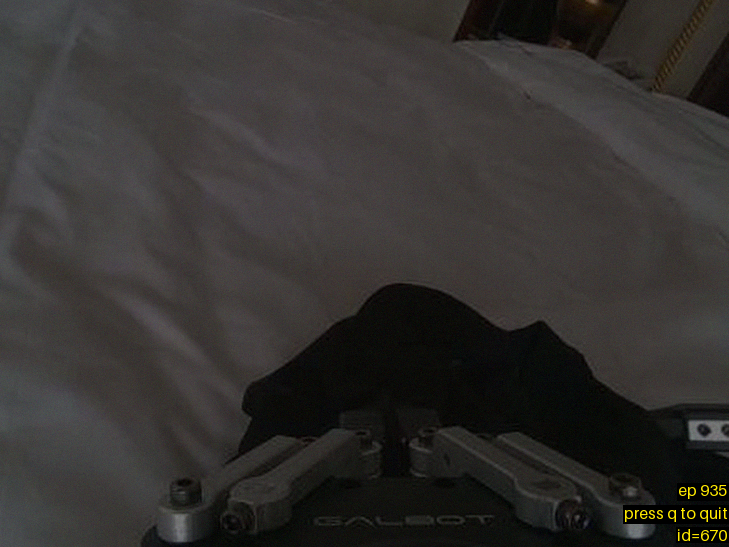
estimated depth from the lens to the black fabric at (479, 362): 303 millimeters.
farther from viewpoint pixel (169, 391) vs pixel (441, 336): Pixel (441, 336).
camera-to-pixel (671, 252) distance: 716 millimeters.
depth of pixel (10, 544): 177 millimeters.
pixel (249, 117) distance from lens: 541 millimeters.
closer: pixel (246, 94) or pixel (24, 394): Pixel (24, 394).
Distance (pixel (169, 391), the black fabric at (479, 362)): 138 millimeters.
